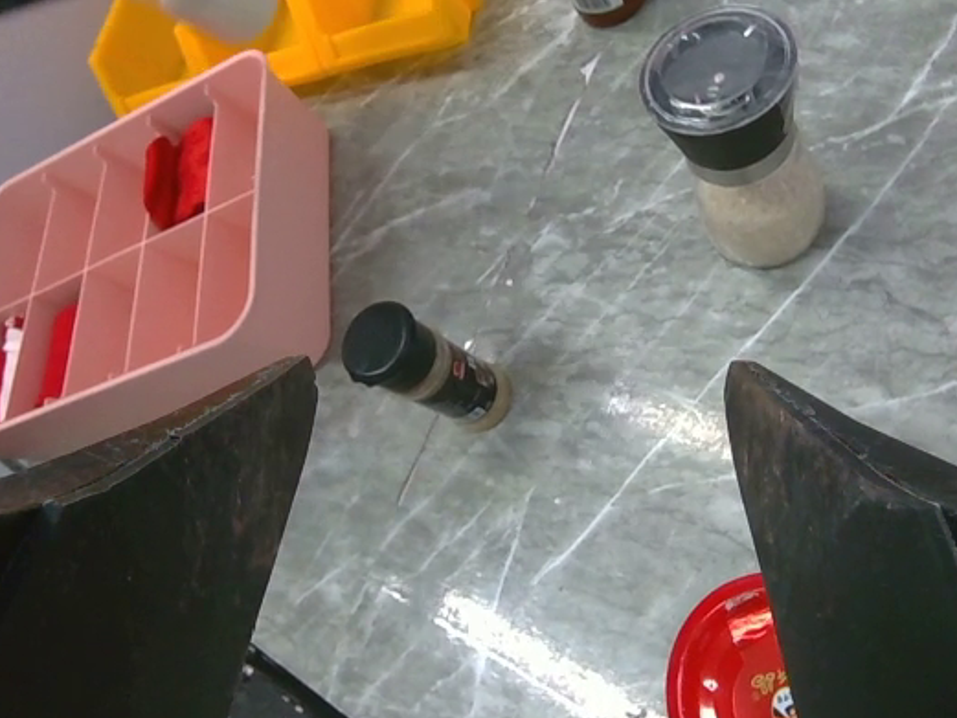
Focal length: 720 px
Input: Depth reading at the small black-capped spice jar at (394, 353)? Report lengths in centimeters. Round it.
Output: Approximately 33 centimetres
Input: What gripper opening do I need for the small black-capped spice jar at (394, 353)? Report lengths in centimeters. Round it.
Output: Approximately 3 centimetres
